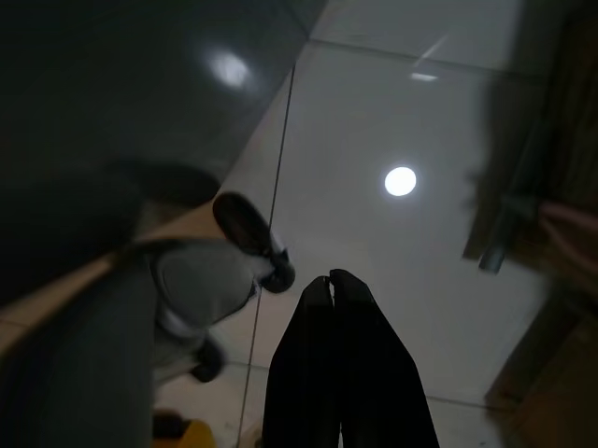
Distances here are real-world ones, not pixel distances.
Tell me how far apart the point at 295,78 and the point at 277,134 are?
0.088 m

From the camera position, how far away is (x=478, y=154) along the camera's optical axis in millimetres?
569

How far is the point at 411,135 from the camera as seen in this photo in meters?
0.579

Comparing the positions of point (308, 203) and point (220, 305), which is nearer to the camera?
point (220, 305)

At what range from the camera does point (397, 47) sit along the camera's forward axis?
1.791 feet

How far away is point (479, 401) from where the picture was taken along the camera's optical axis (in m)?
0.701

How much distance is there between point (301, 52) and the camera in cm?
55.1

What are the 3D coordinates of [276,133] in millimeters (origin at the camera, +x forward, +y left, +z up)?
(591, 40, 134)

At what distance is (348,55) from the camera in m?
0.552

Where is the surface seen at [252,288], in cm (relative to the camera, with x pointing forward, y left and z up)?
(42.0, 5.4, -7.7)

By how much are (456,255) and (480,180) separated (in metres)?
0.124

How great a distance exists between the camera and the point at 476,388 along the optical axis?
0.692 m

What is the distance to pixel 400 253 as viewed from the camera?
619 mm

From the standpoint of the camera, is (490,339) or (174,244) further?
(490,339)

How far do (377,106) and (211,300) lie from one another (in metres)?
0.400

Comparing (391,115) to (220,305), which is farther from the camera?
(391,115)

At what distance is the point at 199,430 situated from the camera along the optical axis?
0.775 m

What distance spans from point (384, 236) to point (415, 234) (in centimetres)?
4.9

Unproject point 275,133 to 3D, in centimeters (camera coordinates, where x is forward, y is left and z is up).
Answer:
(59.1, 4.2, 13.4)

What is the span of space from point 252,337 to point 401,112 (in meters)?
0.459

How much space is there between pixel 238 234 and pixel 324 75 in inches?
10.59
